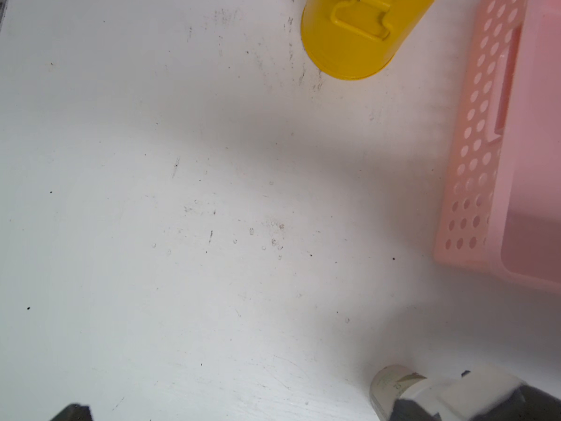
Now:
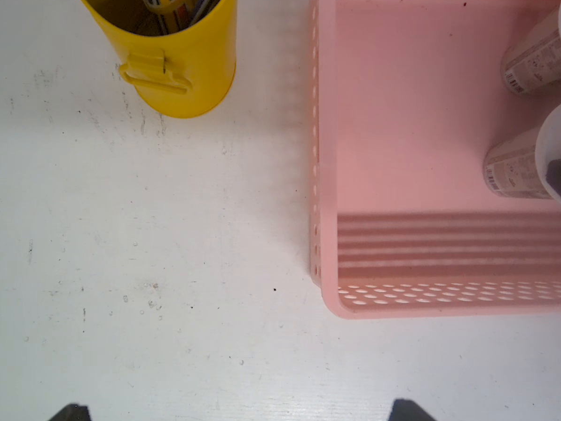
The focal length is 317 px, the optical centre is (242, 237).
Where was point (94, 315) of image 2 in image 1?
[219, 239]
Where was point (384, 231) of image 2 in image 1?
[511, 229]
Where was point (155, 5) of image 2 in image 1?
out of view
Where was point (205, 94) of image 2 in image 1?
[380, 55]
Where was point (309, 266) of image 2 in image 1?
[433, 243]
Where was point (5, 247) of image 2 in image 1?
[154, 157]
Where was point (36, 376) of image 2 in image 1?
[154, 282]
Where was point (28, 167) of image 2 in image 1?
[191, 91]
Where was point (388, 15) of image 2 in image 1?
[553, 27]
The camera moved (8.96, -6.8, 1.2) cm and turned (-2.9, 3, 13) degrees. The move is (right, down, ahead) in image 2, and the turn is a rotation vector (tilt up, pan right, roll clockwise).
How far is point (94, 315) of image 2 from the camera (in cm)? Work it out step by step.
In image 1: (219, 239)
Lens distortion: small
Without the rotation = (219, 239) rotated by (2.9, -3, -13) degrees = (202, 230)
Parallax in x = 202 - 94 = 108 px
Pixels from centre = 202 - 242 = -40 px
Depth = (focal length * move right - pixels from centre * move ahead) / parallax = (317 * 8.96 - (-40) * 1.2) / 108 = (2840.32 - (-48)) / 108 = 2888.32 / 108 = 26.7 cm
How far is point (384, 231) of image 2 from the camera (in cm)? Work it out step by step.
In image 1: (511, 229)
Lens distortion: small
Without the rotation = (511, 229) rotated by (2.9, -3, -13) degrees = (476, 157)
Parallax in x = 476 - 384 = 92 px
Pixels from centre = 476 - 242 = 234 px
Depth = (focal length * move right - pixels from centre * move ahead) / parallax = (317 * 8.96 - 234 * 1.2) / 92 = (2840.32 - 280.8) / 92 = 2559.52 / 92 = 27.8 cm
